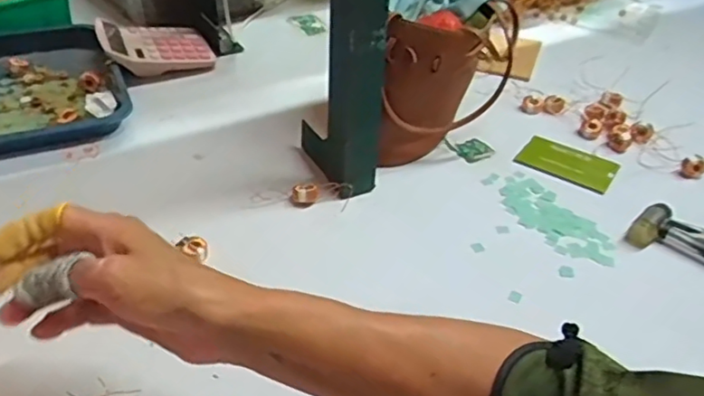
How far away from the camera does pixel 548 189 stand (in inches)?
25.92

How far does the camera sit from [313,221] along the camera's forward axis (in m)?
0.60

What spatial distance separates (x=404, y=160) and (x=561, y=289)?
9.32 inches

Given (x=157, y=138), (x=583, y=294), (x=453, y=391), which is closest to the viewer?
(x=453, y=391)

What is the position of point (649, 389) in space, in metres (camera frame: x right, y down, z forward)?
(0.160, 0.103, 0.323)

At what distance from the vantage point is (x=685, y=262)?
571 mm

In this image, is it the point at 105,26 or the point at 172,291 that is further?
the point at 105,26

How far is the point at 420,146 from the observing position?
2.224 ft

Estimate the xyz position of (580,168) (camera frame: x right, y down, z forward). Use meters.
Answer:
(0.262, -0.034, 0.686)

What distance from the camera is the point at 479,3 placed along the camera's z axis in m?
0.63

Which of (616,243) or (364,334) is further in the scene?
(616,243)

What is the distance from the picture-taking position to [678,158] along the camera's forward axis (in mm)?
718

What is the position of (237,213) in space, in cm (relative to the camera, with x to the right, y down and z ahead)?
(-11.6, 1.6, 60.7)

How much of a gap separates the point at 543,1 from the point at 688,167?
1.746 feet

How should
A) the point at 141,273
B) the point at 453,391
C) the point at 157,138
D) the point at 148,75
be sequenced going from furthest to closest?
the point at 148,75 > the point at 157,138 > the point at 453,391 > the point at 141,273

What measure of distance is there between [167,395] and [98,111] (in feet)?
1.36

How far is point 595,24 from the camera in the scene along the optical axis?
1070mm

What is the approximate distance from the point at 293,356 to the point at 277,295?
0.118 feet

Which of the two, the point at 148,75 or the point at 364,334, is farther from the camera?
the point at 148,75

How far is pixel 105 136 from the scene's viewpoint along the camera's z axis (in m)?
0.69

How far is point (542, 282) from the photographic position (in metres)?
0.55

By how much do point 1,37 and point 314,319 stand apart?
0.73m

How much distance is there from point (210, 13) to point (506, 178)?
553mm
